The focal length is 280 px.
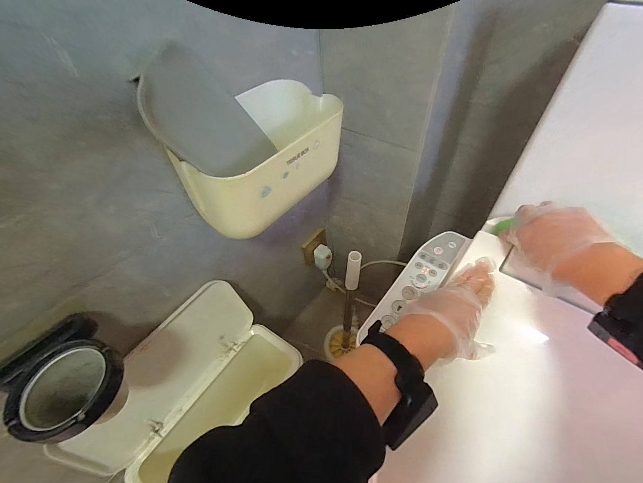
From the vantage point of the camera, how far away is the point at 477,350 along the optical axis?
0.36 meters

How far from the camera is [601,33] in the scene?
0.29 metres

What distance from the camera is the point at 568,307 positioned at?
34.4 centimetres

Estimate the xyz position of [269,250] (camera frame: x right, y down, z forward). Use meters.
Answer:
(-0.117, 0.020, 0.627)

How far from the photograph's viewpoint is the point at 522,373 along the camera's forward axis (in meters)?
0.34

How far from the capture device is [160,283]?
43.1cm

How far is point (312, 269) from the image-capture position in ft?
2.65

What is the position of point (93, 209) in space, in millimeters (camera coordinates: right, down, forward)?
(-256, -35, 312)

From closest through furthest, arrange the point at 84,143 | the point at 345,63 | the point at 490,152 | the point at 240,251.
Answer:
the point at 84,143
the point at 345,63
the point at 240,251
the point at 490,152

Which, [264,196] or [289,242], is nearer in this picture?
[264,196]

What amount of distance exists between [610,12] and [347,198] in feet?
1.54

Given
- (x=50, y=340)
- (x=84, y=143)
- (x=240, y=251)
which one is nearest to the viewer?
(x=84, y=143)

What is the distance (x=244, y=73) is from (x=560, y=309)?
51.0cm

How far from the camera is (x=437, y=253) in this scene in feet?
1.54

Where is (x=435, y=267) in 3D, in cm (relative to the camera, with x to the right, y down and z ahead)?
(18.7, 4.2, 45.6)

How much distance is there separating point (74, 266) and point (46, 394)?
0.14m

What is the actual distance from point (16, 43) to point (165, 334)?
389 millimetres

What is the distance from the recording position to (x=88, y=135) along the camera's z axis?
282 mm

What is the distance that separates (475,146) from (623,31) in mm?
352

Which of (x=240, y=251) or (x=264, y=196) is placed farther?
(x=240, y=251)

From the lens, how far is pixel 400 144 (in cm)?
48.5

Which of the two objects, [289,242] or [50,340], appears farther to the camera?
[289,242]

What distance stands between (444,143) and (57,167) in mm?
684
